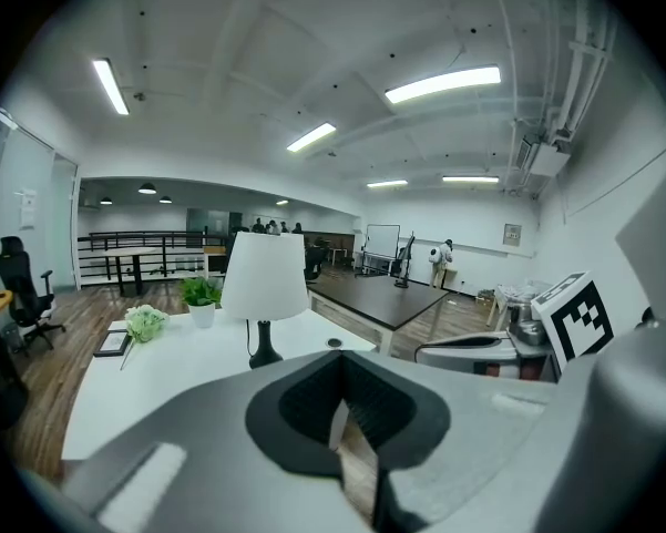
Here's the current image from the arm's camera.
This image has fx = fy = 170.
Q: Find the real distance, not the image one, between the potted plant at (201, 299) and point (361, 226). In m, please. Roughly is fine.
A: 5.6m.
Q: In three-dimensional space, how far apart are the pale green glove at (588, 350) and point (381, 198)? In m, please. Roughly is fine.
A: Can't see any pale green glove.
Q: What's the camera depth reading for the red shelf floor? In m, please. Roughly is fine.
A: Red shelf floor not found.
